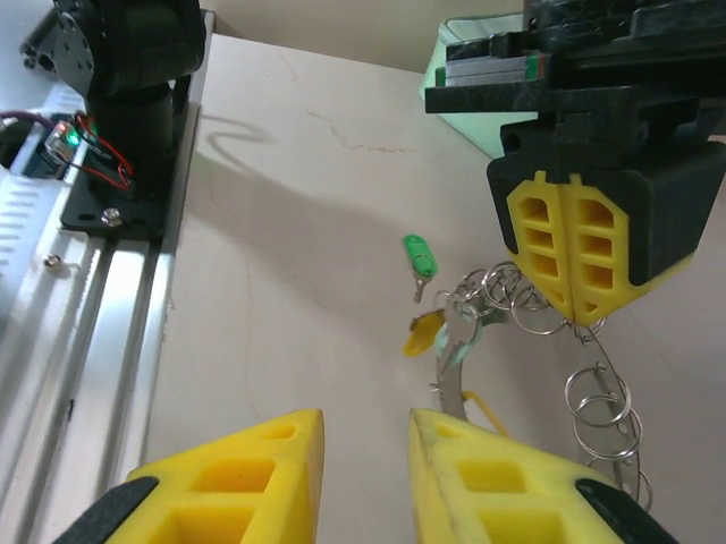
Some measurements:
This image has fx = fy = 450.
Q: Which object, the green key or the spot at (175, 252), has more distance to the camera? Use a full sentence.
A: Of the pair the green key and the spot at (175, 252), the one farther out is the green key.
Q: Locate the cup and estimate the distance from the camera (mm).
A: The camera can't see the cup from here.
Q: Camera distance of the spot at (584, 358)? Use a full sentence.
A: Seen from the camera, the spot at (584, 358) lies at a depth of 370 millimetres.
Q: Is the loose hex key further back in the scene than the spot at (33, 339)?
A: This photo doesn't show any loose hex key.
